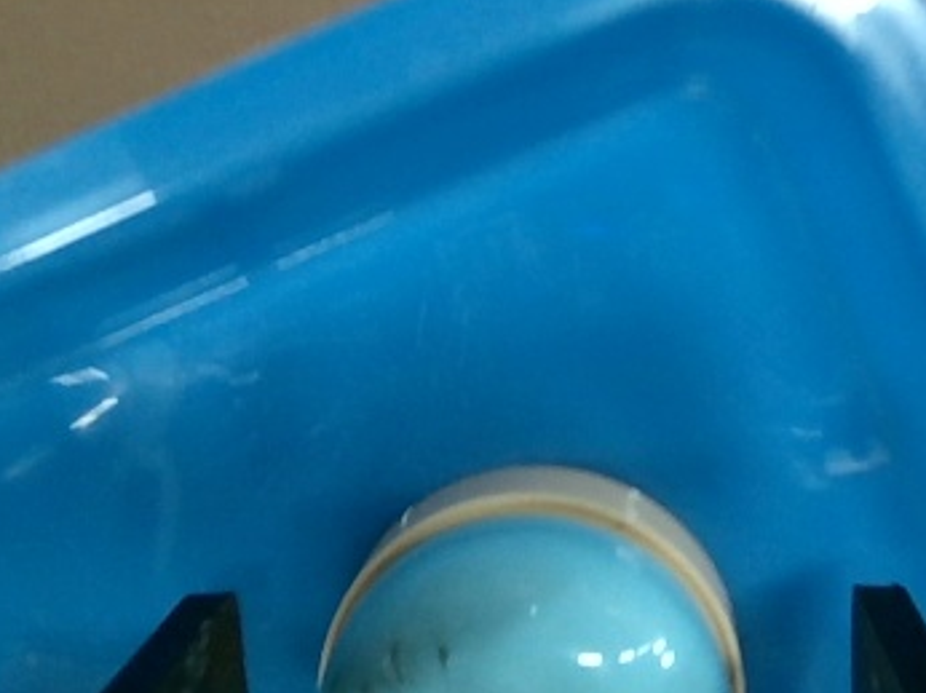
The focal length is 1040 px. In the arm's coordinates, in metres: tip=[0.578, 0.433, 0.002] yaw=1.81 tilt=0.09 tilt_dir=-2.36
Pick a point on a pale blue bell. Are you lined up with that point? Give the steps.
Pale blue bell: at (533, 667)
Spot straight below the gripper: (547, 608)
Gap right in the picture ≈ 0.001 m
Gap up in the picture ≈ 0.006 m (as if seen from straight overhead; perspective puts the point's pixel below the landing spot)
Picture right, in the arm's axes = (cos(yaw), sin(yaw)) = (cos(1.81), sin(1.81)) = (-0.237, 0.972)
Picture up, in the arm's axes = (-sin(yaw), cos(yaw)) = (-0.972, -0.237)
Move = gap right * picture right + gap up * picture up = 0.001 * (-0.237, 0.972) + 0.006 * (-0.972, -0.237) = (-0.006, 0.000) m
Target = tip + move = (0.578, 0.433) + (-0.006, 0.000) = (0.572, 0.433) m
Length of the move = sqrt((-0.006)^2 + 0.000^2) = 0.006 m
Lined up (within 0.02 m)? 0.006 < 0.02, so yes
